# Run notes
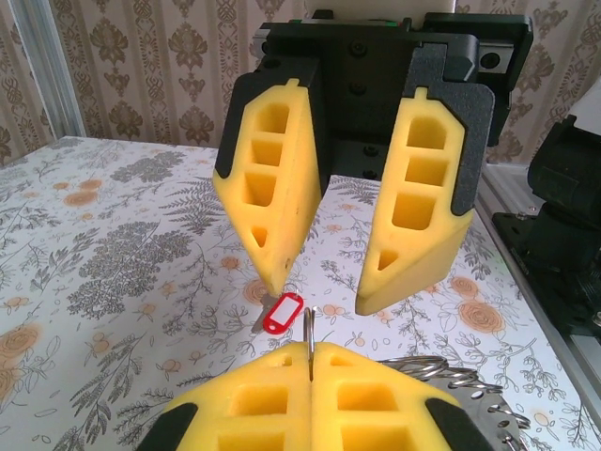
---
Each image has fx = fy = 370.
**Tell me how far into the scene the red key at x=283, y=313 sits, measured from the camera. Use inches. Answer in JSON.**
{"result_in": 13}

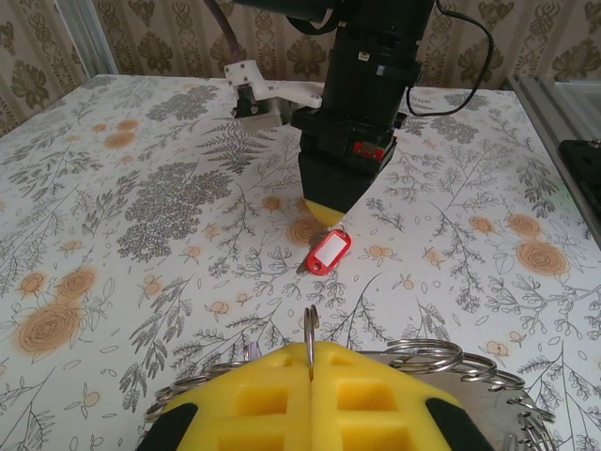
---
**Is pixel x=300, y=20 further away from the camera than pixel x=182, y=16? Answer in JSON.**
{"result": false}

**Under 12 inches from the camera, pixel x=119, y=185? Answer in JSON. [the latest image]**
{"result": false}

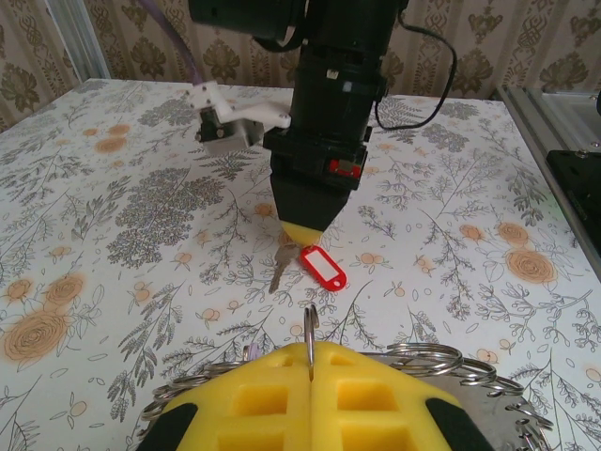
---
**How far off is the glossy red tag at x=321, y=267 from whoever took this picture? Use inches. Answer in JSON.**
{"result_in": 12}

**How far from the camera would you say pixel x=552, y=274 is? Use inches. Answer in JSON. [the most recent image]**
{"result_in": 12}

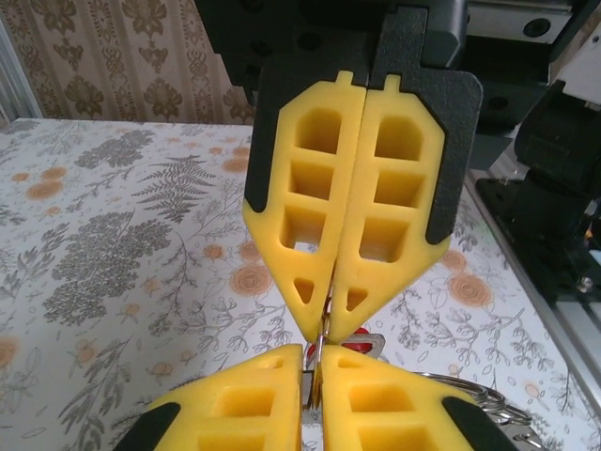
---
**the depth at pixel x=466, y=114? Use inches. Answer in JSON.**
{"result_in": 3}

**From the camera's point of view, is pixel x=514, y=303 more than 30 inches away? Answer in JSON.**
{"result": false}

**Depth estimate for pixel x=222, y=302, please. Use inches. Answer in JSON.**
{"result_in": 13}

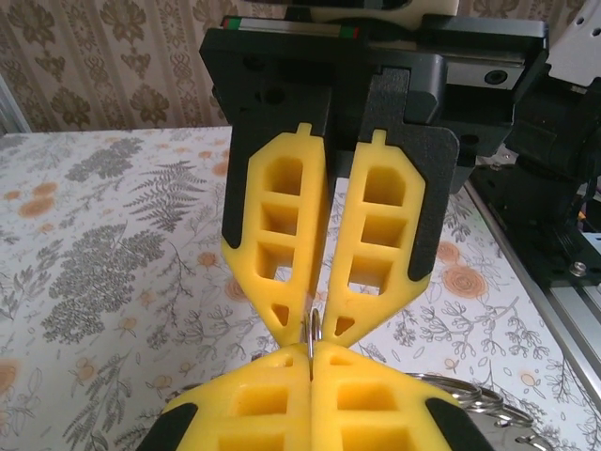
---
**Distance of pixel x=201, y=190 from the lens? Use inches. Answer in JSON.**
{"result_in": 18}

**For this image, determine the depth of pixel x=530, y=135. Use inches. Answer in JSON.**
{"result_in": 13}

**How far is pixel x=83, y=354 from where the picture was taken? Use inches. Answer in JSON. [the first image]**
{"result_in": 11}

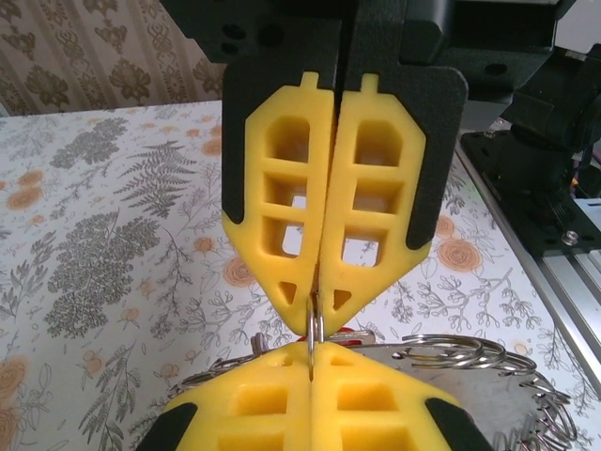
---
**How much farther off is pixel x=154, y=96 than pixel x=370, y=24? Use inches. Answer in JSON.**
{"result_in": 22}

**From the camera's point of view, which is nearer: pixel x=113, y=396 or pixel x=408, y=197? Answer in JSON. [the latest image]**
{"result": "pixel x=408, y=197"}

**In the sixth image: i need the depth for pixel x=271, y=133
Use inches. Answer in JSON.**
{"result_in": 3}

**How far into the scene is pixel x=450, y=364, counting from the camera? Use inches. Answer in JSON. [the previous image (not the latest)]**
{"result_in": 11}

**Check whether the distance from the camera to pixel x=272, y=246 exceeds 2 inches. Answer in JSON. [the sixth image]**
{"result": true}

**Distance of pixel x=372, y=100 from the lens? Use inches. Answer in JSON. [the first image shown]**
{"result_in": 5}

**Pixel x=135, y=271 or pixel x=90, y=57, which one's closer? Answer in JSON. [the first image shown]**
{"result": "pixel x=135, y=271"}

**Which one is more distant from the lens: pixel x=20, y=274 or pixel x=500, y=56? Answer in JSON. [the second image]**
{"result": "pixel x=500, y=56"}

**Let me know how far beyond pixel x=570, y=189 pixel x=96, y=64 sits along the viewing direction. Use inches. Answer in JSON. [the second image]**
{"result_in": 12}

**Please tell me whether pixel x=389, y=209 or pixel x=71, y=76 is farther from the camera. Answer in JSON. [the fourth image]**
{"result": "pixel x=71, y=76"}

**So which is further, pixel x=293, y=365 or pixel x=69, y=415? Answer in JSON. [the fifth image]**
{"result": "pixel x=69, y=415"}

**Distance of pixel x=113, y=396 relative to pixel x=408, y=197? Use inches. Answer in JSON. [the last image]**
{"result_in": 11}

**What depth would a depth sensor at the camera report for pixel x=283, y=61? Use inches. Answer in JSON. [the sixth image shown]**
{"result_in": 3}

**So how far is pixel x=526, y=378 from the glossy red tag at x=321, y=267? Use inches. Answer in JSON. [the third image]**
{"result_in": 6}

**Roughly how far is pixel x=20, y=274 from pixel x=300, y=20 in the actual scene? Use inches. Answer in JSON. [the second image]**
{"result_in": 12}

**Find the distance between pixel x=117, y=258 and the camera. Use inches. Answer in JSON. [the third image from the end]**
{"result_in": 14}

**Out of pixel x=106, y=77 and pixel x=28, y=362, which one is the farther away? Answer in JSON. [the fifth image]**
{"result": "pixel x=106, y=77"}

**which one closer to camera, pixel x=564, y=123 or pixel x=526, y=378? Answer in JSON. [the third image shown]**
{"result": "pixel x=526, y=378"}

